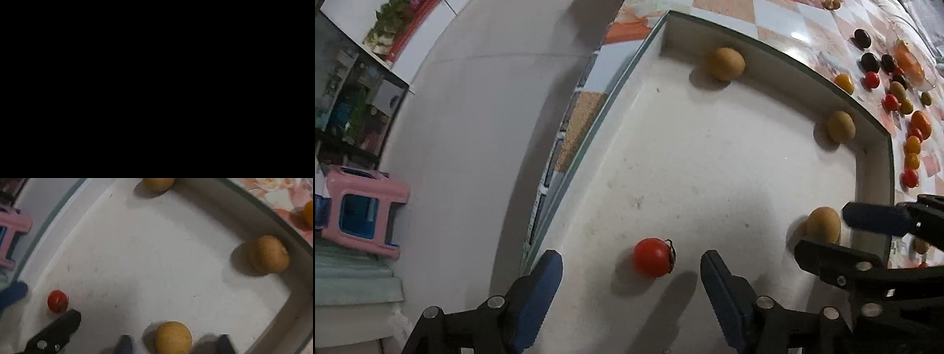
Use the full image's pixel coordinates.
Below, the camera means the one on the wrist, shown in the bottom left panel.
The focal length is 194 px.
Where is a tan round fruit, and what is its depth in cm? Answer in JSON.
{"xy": [173, 341], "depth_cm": 11.2}
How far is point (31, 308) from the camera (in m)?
0.176
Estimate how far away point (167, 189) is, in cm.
14.3
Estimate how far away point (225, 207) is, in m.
0.134
